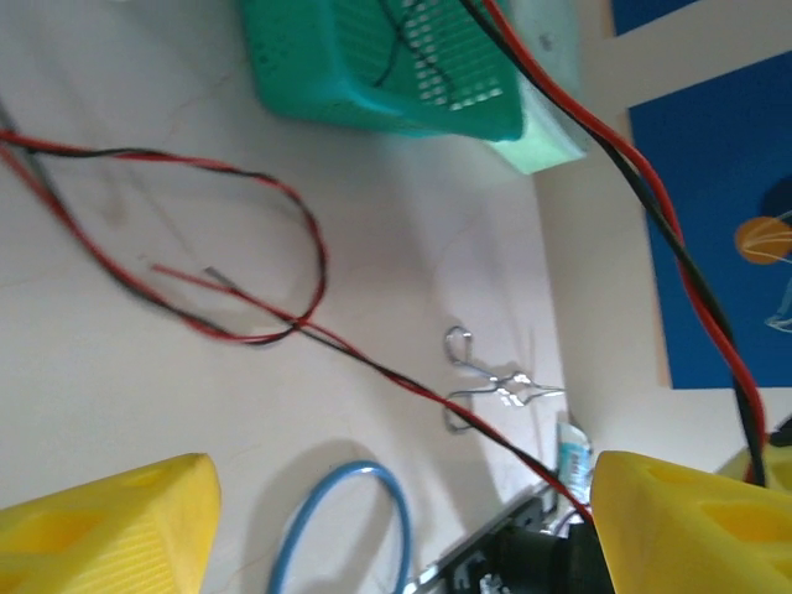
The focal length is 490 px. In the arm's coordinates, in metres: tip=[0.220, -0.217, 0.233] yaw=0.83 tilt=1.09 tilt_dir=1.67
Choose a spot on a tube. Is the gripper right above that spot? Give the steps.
Tube: pixel (360, 467)
Spot straight below the gripper: (39, 454)
Gap right in the picture ≈ 0.207 m
Gap up in the picture ≈ -0.016 m
Picture right, in the arm's axes = (cos(yaw), sin(yaw)) = (cos(0.83), sin(0.83)) = (0.675, 0.738)
Picture up, in the arm's axes = (-sin(yaw), cos(yaw)) = (-0.738, 0.675)
Move = gap right * picture right + gap up * picture up = 0.207 * (0.675, 0.738) + (-0.016) * (-0.738, 0.675) = (0.152, 0.142) m
Goal = tip + move = (0.220, -0.217) + (0.152, 0.142) = (0.372, -0.075) m
Distance to move = sqrt(0.152^2 + 0.142^2) = 0.208 m
Lined up (within 0.02 m)? 0.208 >= 0.02, so no
